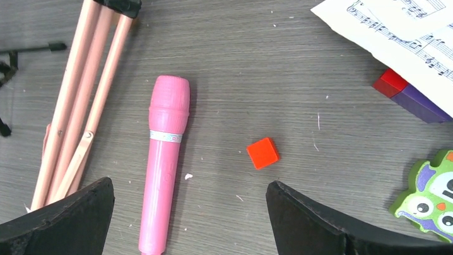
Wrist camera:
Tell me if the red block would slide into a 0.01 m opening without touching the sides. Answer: no
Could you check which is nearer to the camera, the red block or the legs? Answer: red block
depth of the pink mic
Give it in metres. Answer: 0.30
